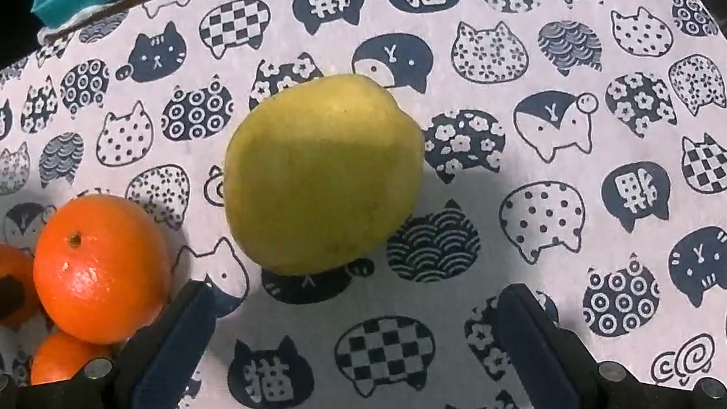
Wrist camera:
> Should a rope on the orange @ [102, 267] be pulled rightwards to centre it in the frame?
yes
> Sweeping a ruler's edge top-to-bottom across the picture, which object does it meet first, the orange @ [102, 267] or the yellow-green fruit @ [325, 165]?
the yellow-green fruit
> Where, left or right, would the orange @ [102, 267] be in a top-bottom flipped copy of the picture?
left
